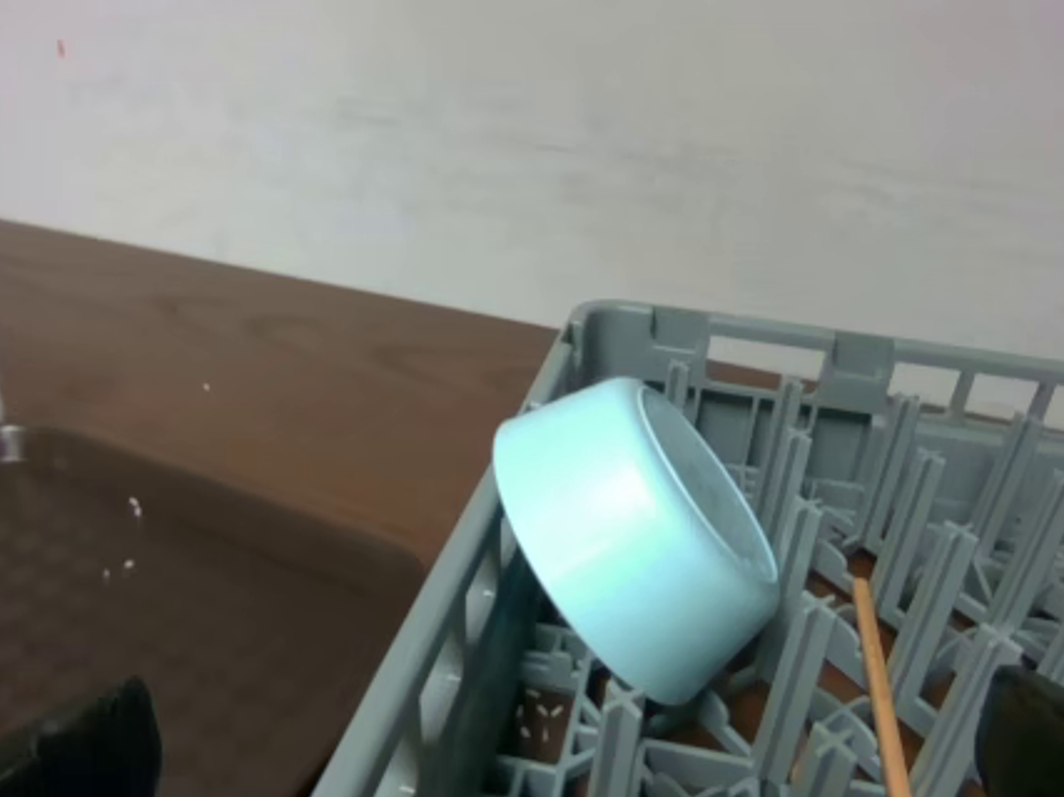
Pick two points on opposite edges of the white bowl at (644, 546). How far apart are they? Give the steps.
Real size ≈ 10.1 cm
Edge pixels: (548, 407), (727, 662)
Apparent size = sqrt((727 - 548)^2 + (662 - 407)^2) = 312 px
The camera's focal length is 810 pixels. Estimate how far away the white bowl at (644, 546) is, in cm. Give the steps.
Distance from the camera = focal length * real size / apparent size = 810 * 10.1 / 312 = 26.2 cm
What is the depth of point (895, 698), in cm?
31.4
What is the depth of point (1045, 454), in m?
0.417
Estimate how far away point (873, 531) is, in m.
0.404
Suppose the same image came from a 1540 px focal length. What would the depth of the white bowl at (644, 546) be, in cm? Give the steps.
Distance from the camera = focal length * real size / apparent size = 1540 * 10.1 / 312 = 49.9 cm
